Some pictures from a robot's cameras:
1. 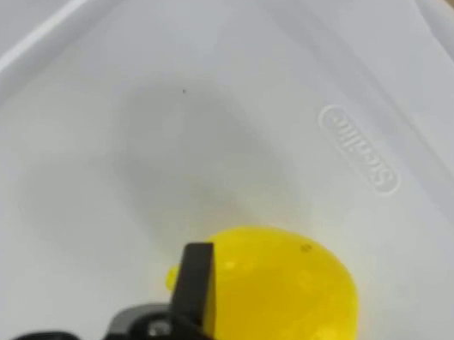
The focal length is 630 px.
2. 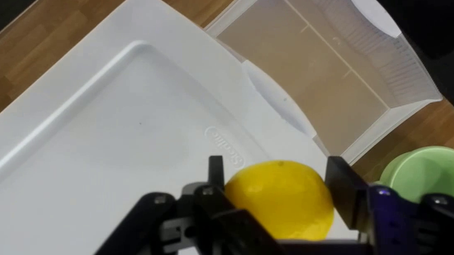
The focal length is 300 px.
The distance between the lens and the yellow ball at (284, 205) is 14.6 cm.
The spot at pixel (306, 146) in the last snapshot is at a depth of 22.8 cm.
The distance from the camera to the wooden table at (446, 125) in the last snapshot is 54.7 cm.
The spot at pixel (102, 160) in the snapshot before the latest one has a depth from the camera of 23.2 cm.
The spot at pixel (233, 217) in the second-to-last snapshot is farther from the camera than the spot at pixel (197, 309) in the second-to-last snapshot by 10.5 cm.
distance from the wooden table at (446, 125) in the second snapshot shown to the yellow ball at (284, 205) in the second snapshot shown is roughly 54.3 cm
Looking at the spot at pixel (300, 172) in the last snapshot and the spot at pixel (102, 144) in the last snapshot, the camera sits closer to the spot at pixel (300, 172) in the last snapshot.
